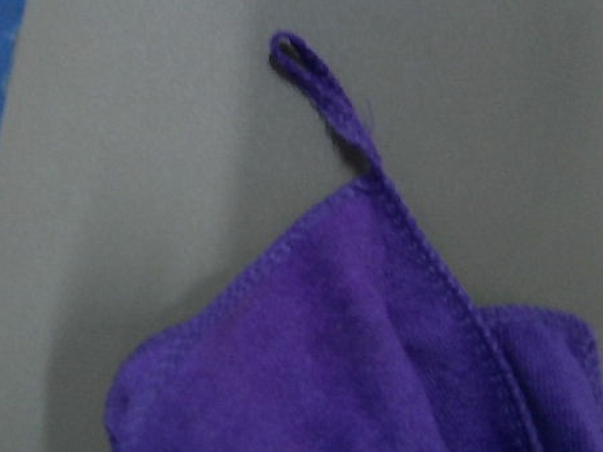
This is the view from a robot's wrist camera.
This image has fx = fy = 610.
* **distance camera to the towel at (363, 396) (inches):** 6.5
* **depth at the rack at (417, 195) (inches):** Not in frame.
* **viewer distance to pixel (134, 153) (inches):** 6.5
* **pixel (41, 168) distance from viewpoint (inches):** 6.4
